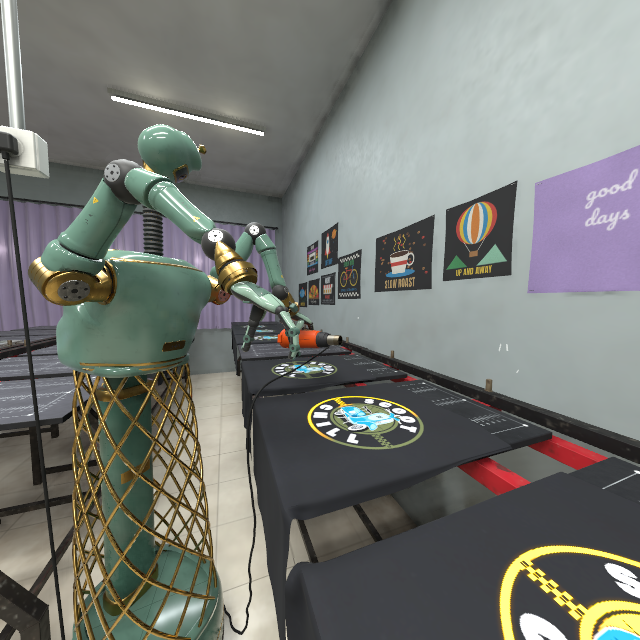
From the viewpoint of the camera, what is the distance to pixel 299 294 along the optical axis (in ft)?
10.388

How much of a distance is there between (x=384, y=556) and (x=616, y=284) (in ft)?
2.595

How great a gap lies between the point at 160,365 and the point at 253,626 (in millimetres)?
972

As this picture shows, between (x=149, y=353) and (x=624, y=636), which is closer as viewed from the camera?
(x=624, y=636)

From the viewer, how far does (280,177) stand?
3.370m

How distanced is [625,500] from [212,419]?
8.347ft

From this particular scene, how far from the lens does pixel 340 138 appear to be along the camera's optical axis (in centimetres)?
201.1

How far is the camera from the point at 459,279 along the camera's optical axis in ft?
3.315

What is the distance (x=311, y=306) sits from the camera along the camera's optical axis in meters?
2.747

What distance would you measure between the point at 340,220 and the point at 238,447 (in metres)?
1.933

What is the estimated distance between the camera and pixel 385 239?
57.71 inches

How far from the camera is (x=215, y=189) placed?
145.55 inches

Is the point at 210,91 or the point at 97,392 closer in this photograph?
the point at 97,392

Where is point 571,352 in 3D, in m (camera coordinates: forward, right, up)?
(0.688, 0.683, -0.088)

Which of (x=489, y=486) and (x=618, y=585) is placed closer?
(x=618, y=585)

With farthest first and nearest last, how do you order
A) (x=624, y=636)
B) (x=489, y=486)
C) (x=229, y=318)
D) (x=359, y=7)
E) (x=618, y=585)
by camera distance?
(x=229, y=318) > (x=359, y=7) > (x=489, y=486) > (x=618, y=585) > (x=624, y=636)

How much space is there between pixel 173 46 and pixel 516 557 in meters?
2.733

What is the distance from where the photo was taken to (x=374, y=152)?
1.565m

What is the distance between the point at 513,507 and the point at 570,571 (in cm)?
9.1

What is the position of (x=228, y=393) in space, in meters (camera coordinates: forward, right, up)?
(3.028, -1.094, -0.879)

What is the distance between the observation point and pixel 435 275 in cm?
112.7

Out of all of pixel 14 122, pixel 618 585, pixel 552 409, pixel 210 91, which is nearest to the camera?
pixel 618 585

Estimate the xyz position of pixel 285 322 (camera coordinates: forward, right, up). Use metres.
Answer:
(0.390, -0.053, -0.004)
